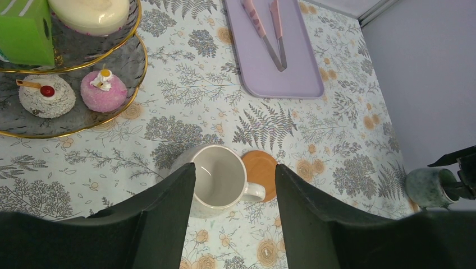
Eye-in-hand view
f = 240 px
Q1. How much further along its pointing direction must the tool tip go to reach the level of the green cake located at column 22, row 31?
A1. 96 mm from the fingertips.

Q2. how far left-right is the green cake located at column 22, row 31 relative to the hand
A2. It comes to 162 mm to the left.

